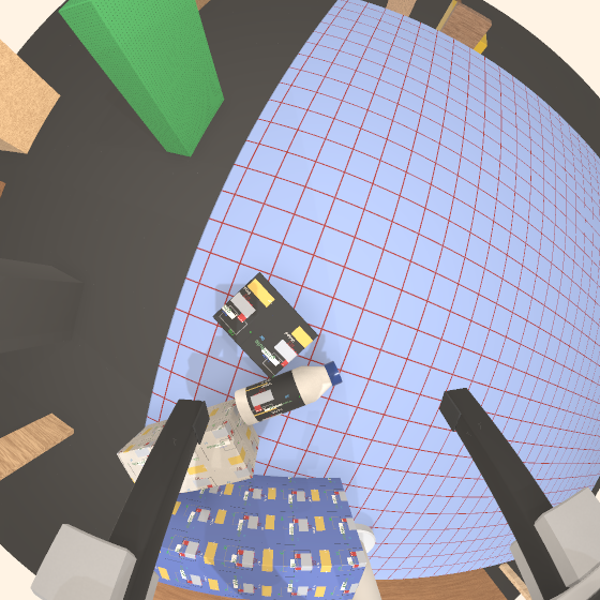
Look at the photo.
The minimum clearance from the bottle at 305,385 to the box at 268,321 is 0.7 cm.
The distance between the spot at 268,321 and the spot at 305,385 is 8.6 cm.
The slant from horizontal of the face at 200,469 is 0°.
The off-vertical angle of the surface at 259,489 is 0°.
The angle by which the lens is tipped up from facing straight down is 3°.
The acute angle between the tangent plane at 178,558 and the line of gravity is 90°.
